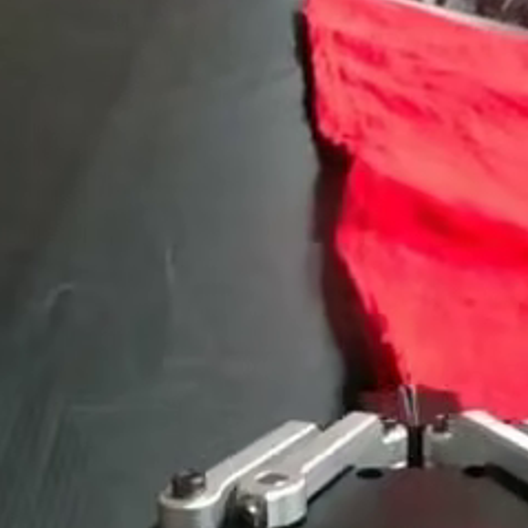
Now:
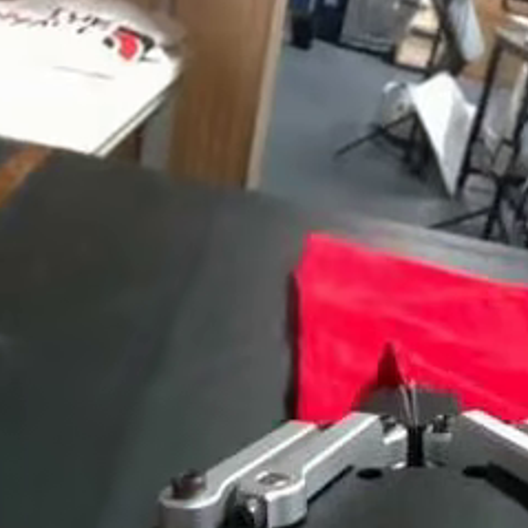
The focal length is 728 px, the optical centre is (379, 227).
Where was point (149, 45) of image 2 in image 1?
out of view
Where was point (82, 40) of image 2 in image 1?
out of view
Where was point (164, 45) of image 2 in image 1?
out of view
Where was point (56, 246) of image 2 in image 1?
out of view
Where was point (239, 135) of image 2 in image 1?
out of view
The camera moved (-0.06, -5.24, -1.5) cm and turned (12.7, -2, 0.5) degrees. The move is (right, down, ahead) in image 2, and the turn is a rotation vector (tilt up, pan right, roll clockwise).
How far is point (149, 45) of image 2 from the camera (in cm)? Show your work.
In image 1: out of view, so can't triangulate
Depth by eye ~ 95.2 cm
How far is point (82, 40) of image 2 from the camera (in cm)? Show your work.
In image 1: out of view, so can't triangulate
Depth by eye ~ 85.9 cm
